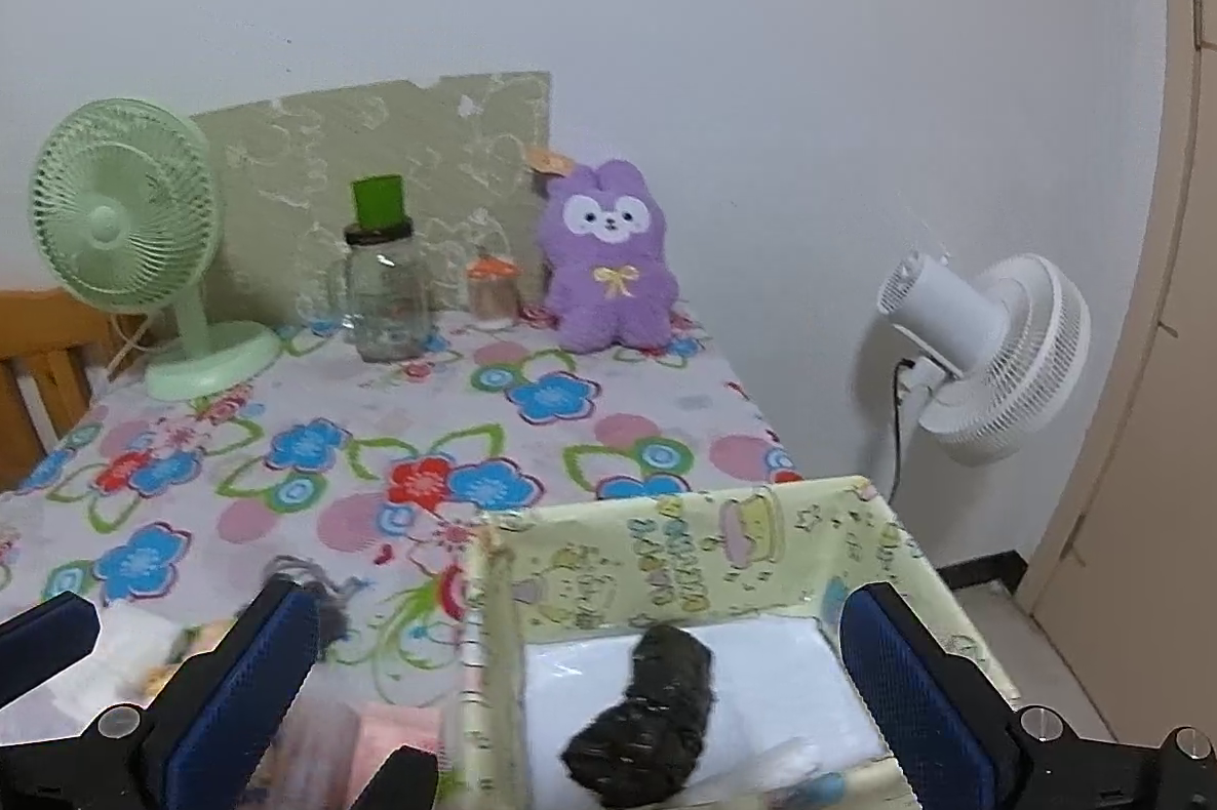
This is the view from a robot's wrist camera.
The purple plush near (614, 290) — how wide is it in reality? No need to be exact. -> 12 cm
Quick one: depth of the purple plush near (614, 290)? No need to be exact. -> 63 cm
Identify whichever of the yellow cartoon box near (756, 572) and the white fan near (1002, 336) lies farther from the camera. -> the white fan
